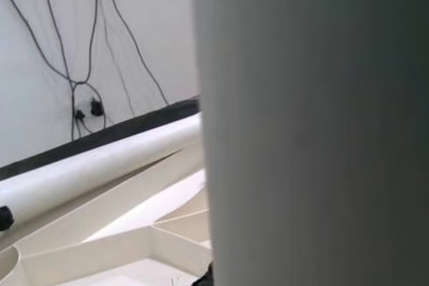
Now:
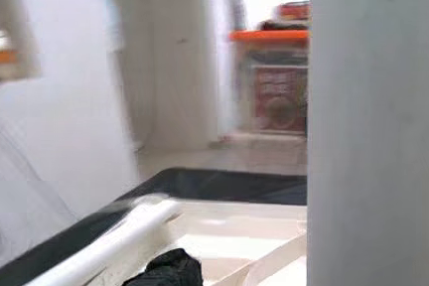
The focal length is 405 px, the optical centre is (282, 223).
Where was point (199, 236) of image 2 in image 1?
hidden
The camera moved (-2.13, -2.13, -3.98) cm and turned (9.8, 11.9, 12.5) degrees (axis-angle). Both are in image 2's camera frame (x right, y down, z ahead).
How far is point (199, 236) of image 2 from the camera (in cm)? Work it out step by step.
Match in image 1: hidden, so can't triangulate
Depth by eye ≈ 52.8 cm
